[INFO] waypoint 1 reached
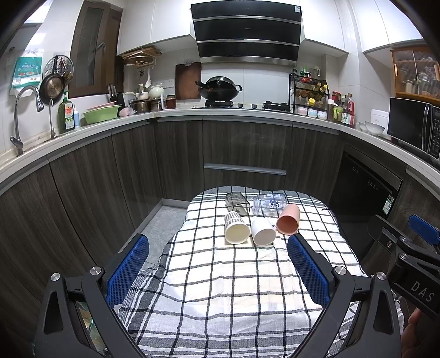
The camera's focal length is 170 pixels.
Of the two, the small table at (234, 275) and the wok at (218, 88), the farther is the wok.
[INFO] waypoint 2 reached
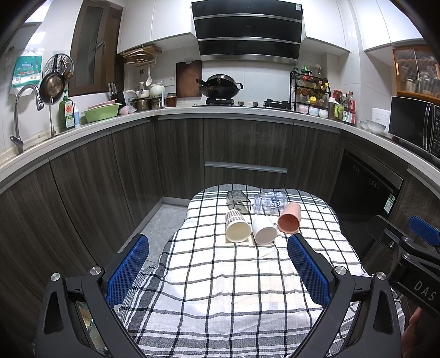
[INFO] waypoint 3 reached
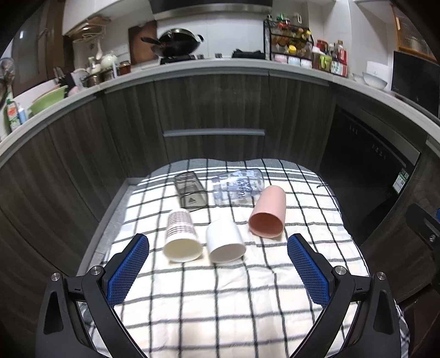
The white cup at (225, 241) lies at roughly 27 cm from the camera.
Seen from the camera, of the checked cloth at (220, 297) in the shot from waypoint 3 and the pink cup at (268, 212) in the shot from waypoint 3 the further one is the pink cup.
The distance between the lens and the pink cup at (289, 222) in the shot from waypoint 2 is 51 cm.
